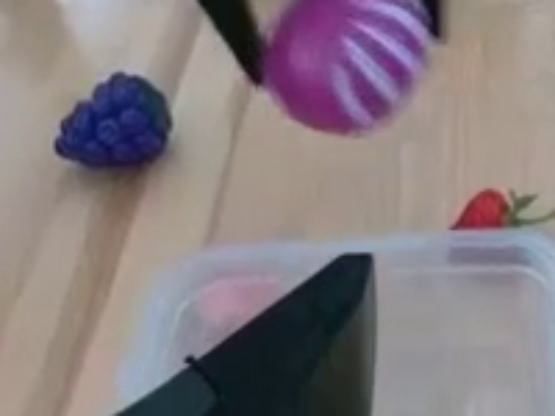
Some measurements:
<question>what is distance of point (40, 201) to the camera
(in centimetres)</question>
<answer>Point (40, 201) sits about 52.6 cm away.</answer>
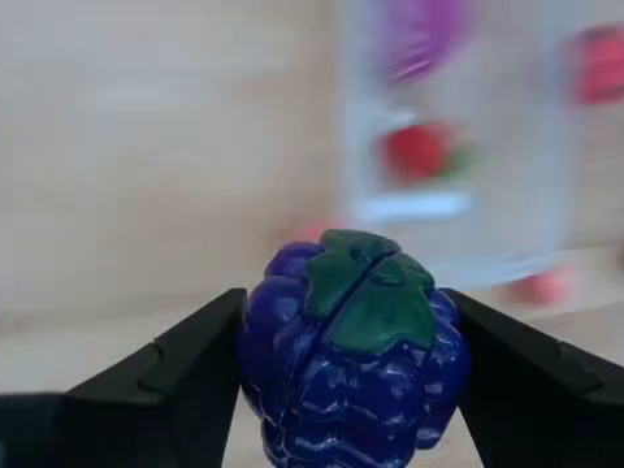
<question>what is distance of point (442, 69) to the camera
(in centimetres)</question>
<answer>Point (442, 69) sits about 25.2 cm away.</answer>
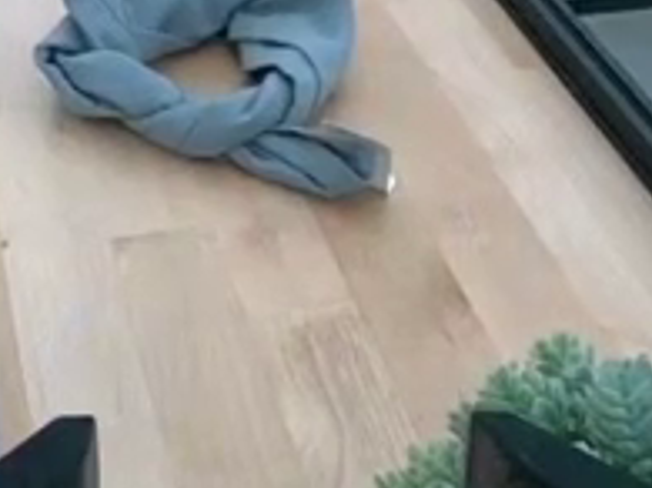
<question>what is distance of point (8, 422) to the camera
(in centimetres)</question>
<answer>Point (8, 422) sits about 39.1 cm away.</answer>
